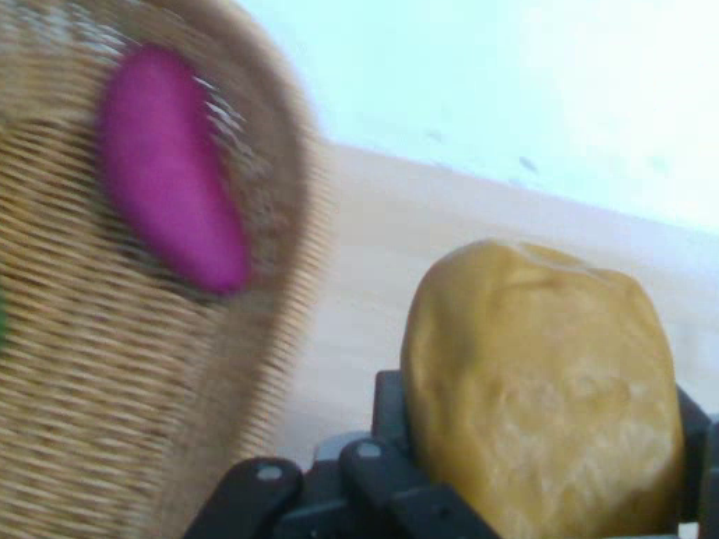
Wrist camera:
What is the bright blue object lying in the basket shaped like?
It's purple-magenta, not blue; long and rounded
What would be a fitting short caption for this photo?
Gripper holding an object beside a basket
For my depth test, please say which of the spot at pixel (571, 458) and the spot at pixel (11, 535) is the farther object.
the spot at pixel (11, 535)
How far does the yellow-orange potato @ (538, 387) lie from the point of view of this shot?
142 mm
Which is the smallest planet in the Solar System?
Mercury
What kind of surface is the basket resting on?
It appears to be on a pale, light-coloured wooden surface.
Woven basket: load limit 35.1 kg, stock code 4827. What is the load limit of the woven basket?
35.1 kg
